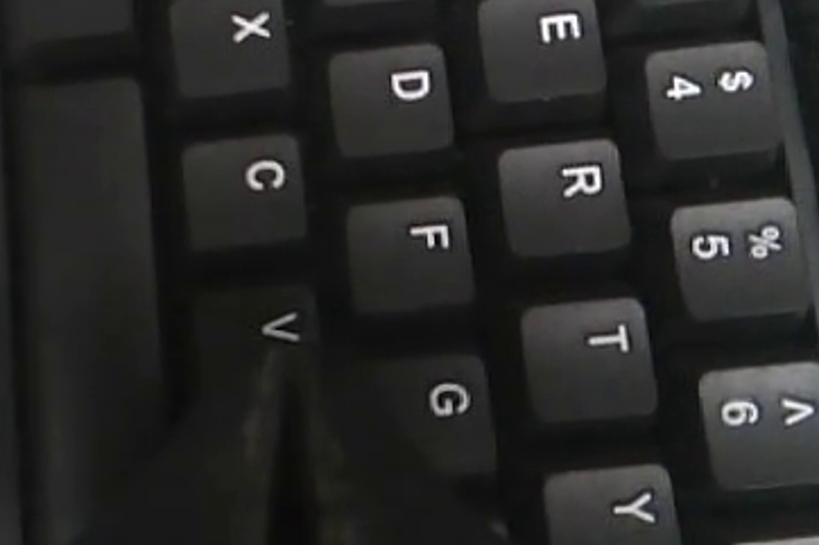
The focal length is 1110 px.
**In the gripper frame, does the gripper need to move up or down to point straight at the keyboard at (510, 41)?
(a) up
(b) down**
(a)

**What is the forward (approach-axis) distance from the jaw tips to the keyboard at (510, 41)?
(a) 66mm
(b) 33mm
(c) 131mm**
(b)

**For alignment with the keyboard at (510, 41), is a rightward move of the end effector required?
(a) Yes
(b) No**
(a)

